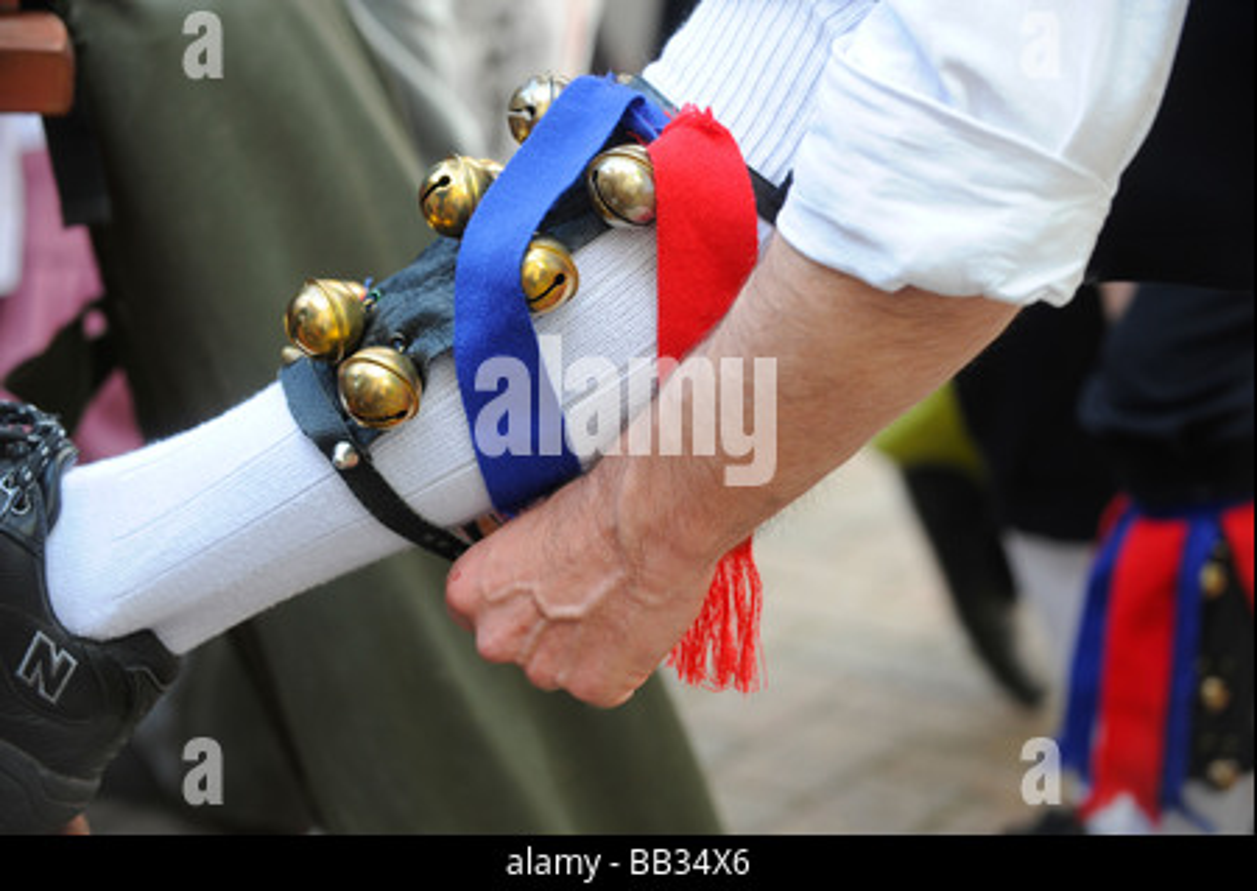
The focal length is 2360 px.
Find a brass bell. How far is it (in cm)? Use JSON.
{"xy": [381, 386], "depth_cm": 99.9}
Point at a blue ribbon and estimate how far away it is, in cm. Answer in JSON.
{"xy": [504, 303], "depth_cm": 99.7}
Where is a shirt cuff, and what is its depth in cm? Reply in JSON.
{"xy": [937, 199], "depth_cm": 91.1}
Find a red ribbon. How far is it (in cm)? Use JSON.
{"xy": [682, 322], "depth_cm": 101.0}
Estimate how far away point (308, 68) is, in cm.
127.7
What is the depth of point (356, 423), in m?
1.03
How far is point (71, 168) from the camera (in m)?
1.25
